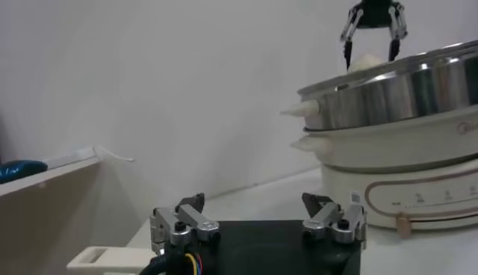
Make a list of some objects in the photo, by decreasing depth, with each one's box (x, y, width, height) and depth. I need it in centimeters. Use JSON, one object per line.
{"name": "white power strip", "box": [43, 146, 53, 24], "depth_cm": 70.1}
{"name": "white plastic handle", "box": [280, 100, 40, 17], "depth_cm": 38.8}
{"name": "white plastic handle", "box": [291, 136, 41, 19], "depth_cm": 37.4}
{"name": "white plastic handle", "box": [66, 247, 90, 28], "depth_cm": 32.2}
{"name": "white electric steamer pot", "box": [292, 41, 186, 194], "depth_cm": 30.1}

